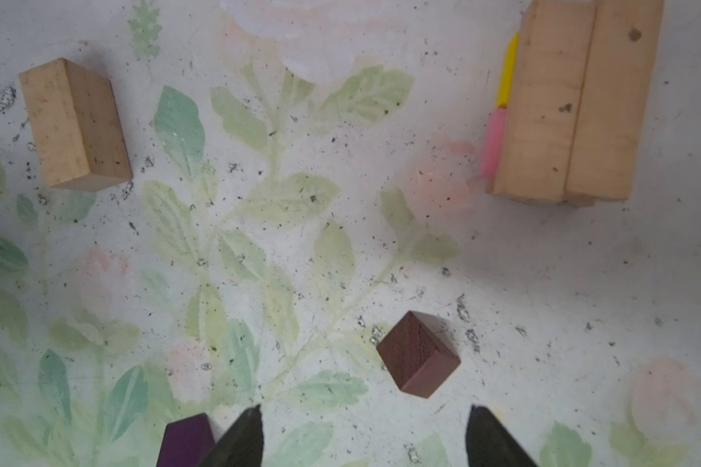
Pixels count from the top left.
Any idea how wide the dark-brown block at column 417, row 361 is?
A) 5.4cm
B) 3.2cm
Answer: B)
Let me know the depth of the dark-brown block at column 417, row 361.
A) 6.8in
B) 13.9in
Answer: A)
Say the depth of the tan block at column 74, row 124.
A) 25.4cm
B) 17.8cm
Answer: B)
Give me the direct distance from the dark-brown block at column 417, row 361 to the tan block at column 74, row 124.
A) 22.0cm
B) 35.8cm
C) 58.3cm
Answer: A)
